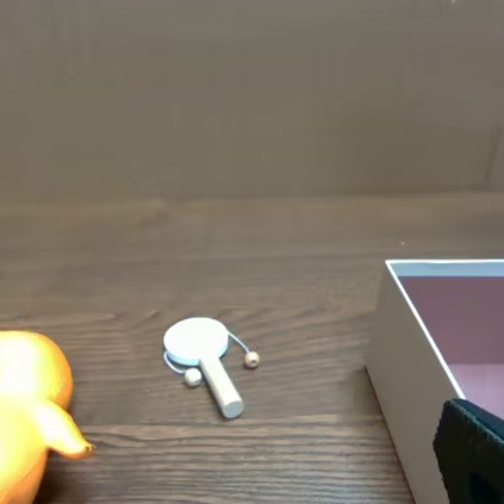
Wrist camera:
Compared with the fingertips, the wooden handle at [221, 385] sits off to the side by 0.1 cm right.
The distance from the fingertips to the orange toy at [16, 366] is 20.7 cm.
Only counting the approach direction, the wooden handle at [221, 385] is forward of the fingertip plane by 16.3 cm.
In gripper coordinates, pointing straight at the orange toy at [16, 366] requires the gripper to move down.
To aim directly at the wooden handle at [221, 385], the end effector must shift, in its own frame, down.
